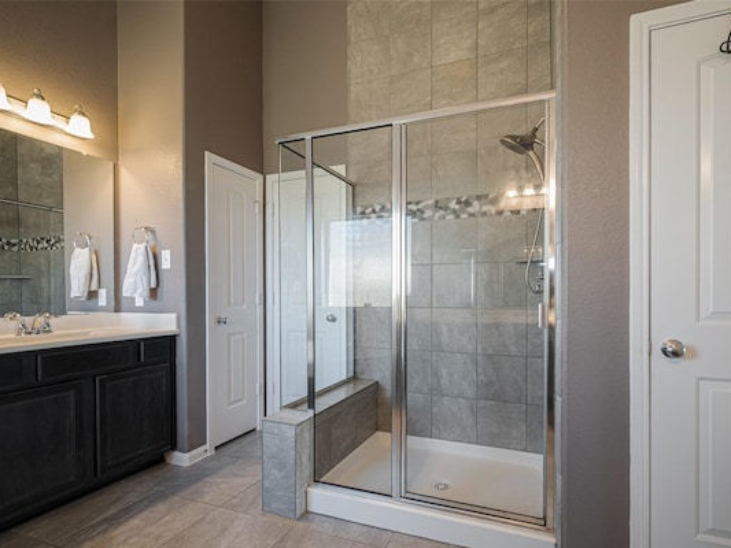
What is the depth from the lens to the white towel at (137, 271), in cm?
237.7
